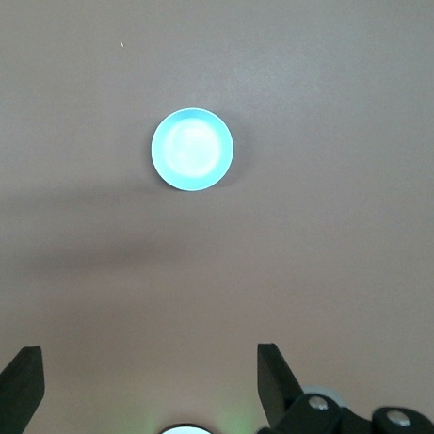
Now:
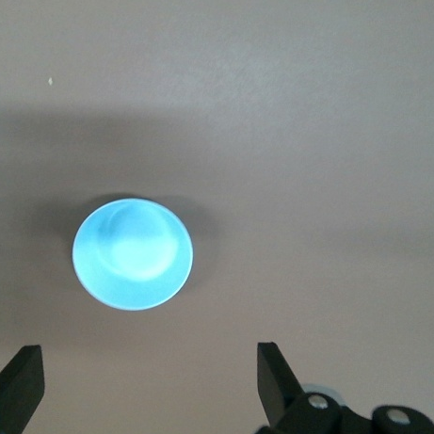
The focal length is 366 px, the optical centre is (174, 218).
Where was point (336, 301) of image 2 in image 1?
[352, 171]
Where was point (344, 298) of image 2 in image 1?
[357, 168]
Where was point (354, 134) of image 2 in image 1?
[340, 39]
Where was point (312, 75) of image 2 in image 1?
[302, 4]
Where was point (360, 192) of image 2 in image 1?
[353, 82]
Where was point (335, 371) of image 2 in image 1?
[362, 230]
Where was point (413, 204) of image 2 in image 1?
[396, 84]
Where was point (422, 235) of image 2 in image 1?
[408, 108]
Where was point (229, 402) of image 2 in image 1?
[282, 268]
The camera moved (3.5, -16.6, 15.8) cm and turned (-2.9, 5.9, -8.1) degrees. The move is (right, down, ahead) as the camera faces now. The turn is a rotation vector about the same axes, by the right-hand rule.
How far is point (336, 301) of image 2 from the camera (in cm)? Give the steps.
In image 1: (352, 171)
Lens distortion: small
Corrected for the turn = (352, 171) rotated by (2.9, -5.9, 8.1) degrees = (314, 177)
Disparity in y = 177 - 301 = -124 px
Pixels from centre = 177 - 218 = -41 px
Depth = (focal length * move down - pixels from centre * move ahead) / disparity = (366 * (-16.6) - (-41) * 15.8) / (-124) = (-6075.6 - (-647.8)) / (-124) = -5427.8 / (-124) = 43.8 cm
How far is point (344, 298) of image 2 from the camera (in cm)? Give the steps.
In image 1: (357, 168)
Lens distortion: small
Corrected for the turn = (357, 168) rotated by (2.9, -5.9, 8.1) degrees = (319, 174)
Disparity in y = 174 - 298 = -124 px
Pixels from centre = 174 - 218 = -44 px
Depth = (focal length * move down - pixels from centre * move ahead) / disparity = (366 * (-16.6) - (-44) * 15.8) / (-124) = (-6075.6 - (-695.2)) / (-124) = -5380.4 / (-124) = 43.4 cm
